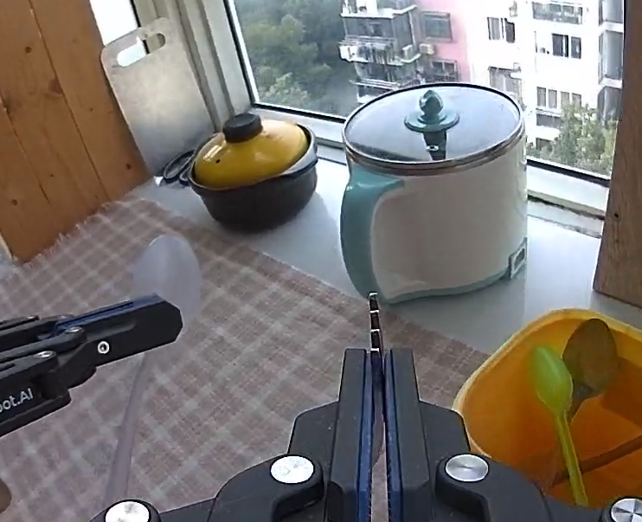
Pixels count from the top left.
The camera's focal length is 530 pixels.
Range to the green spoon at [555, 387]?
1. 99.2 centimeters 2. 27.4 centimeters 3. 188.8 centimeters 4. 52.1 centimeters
2
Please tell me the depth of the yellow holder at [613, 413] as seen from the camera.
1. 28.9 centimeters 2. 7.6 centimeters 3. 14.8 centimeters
1
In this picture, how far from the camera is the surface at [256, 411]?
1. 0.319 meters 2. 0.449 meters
2
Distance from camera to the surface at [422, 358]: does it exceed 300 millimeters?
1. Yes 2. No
1
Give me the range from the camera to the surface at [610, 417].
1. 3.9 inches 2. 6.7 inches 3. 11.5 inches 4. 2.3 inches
3
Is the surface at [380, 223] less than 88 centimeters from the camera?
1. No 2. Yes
2
